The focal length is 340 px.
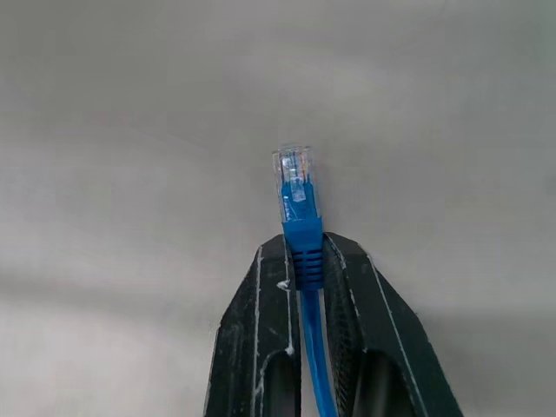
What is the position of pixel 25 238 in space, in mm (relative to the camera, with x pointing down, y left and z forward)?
(9, 77, 105)

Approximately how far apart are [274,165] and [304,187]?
0.054 feet

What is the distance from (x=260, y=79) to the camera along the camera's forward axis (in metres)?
0.108

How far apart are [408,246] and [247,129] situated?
0.060 m

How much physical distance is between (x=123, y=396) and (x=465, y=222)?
0.368 ft

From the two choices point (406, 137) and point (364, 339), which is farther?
point (406, 137)

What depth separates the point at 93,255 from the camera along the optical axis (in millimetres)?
104

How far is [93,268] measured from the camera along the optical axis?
10.4cm

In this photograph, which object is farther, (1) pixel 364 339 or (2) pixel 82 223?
(2) pixel 82 223

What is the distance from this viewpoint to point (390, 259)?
0.100 m

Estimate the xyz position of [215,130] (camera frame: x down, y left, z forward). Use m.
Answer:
(-0.025, 0.018, 0.107)

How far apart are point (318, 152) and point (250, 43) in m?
0.042

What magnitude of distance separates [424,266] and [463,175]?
0.030m

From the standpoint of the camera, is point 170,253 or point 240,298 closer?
point 240,298

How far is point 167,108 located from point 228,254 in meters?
0.050

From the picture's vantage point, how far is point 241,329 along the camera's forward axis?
63mm

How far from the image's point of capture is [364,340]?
0.060 metres

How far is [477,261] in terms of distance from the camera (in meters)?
0.098

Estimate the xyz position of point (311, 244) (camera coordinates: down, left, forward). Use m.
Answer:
(0.009, -0.010, 0.092)

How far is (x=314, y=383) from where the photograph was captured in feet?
0.311

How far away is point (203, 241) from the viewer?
10.4 cm
